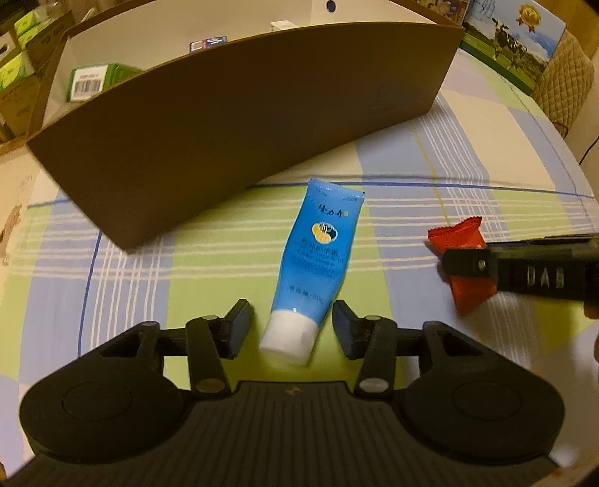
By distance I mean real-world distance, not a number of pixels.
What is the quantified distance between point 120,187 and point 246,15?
30.9cm

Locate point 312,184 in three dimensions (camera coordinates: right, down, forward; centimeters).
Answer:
(1.4, -3.7, 19.4)

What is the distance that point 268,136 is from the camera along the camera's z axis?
0.17 metres

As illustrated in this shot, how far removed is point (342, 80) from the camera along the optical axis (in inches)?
6.39

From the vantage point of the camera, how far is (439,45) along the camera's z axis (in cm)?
17.3

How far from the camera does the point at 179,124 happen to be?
0.12 m

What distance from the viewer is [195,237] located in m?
0.19

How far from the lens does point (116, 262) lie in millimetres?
177

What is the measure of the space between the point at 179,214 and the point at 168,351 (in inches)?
4.55

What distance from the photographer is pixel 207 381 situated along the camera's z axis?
0.203 ft

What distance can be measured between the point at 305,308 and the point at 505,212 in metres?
0.22

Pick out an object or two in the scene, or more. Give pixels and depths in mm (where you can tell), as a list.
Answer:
- blue tube (318, 244): 167 mm
- red snack packet (455, 233): 173 mm
- brown box (243, 123): 151 mm
- green barcoded carton (97, 80): 139 mm
- plaid cloth (467, 157): 244 mm
- quilted cushion (568, 82)

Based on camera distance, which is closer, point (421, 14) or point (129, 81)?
point (129, 81)

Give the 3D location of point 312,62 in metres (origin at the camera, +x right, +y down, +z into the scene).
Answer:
(0.011, -0.099, 0.136)

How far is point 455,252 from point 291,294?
10.8cm

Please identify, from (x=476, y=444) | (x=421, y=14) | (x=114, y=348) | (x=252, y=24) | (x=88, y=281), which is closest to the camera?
(x=476, y=444)

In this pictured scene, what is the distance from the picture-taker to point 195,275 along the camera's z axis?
17.6 centimetres

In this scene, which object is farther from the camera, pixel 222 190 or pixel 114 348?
pixel 222 190
